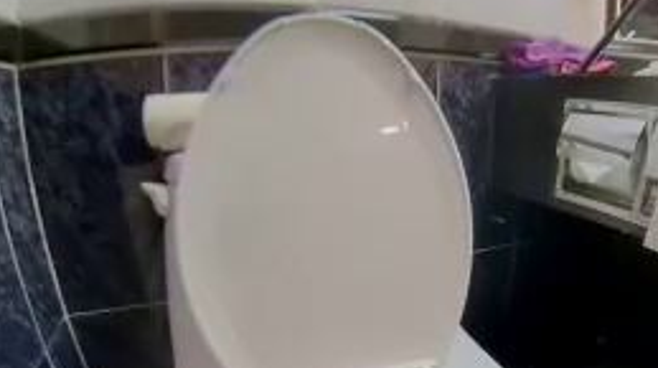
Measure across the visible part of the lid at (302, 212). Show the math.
True size: about 34.6 cm
Opposite edges: (177, 249), (460, 166)
Apparent size = sqrt((460 - 177)^2 + (249 - 166)^2) = 295 px
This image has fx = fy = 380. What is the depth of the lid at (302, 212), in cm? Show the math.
Distance = focal length * true size / apparent size = 380 * 34.6 / 295 = 44.6 cm
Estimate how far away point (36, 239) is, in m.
0.469
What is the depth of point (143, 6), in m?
0.454
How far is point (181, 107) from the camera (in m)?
0.466
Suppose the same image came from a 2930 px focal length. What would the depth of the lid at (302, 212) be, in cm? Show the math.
Distance = focal length * true size / apparent size = 2930 * 34.6 / 295 = 343.7 cm
